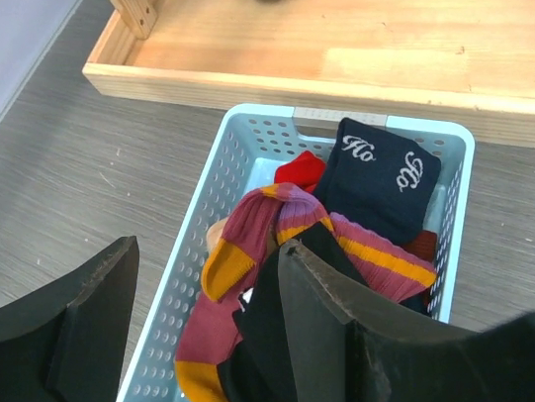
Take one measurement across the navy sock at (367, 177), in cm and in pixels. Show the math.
True size ≈ 8.3 cm
Edges: (327, 162), (429, 201)
Size in the image = √((429 - 327)² + (201 - 162)²) = 109 px
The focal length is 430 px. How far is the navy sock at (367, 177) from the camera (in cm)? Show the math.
Distance = focal length · true size / size in the image = 430 · 8.3 / 109 = 32.7 cm
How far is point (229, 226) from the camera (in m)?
0.325
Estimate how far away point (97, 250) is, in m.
0.499
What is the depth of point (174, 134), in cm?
53.0
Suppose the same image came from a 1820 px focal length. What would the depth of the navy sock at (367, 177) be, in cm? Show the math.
Distance = focal length · true size / size in the image = 1820 · 8.3 / 109 = 138.6 cm
